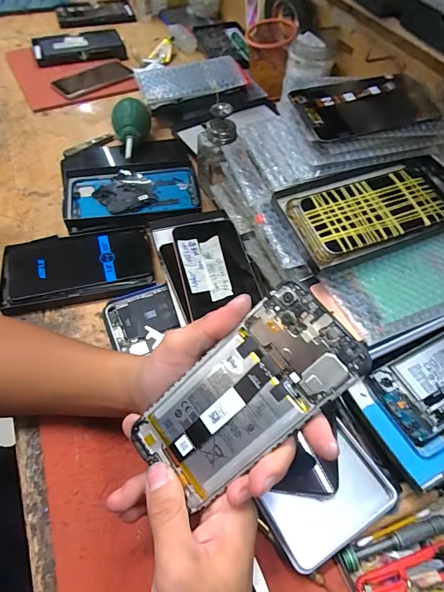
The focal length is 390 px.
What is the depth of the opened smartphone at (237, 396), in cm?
24.7
